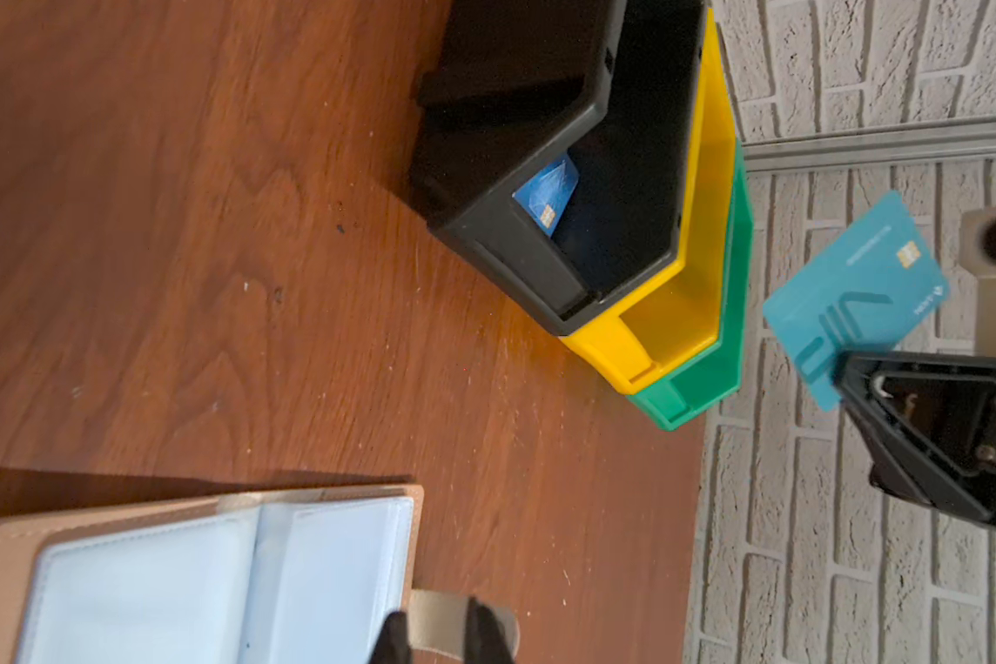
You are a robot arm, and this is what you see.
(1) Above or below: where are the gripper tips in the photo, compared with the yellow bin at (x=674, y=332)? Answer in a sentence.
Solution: In the photo, the gripper tips are below the yellow bin at (x=674, y=332).
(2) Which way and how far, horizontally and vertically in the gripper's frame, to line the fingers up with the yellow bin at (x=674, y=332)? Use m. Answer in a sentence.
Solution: The gripper should go 0.150 m to the right and 0.107 m down.
